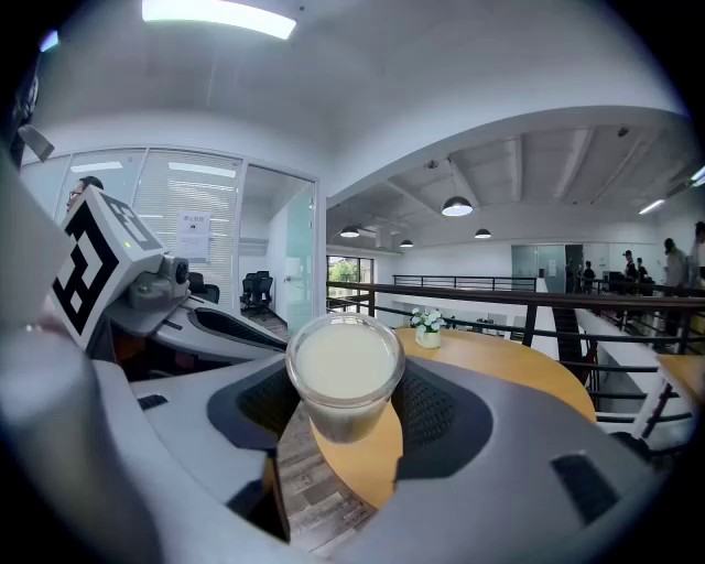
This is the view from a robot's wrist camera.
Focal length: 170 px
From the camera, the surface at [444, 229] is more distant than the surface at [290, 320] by 3.15 m.
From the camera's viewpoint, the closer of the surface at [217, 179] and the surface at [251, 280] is the surface at [217, 179].
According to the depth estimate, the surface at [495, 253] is 4.87 m from the camera.
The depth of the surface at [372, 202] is 5.11 m.
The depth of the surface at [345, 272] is 6.37 m.
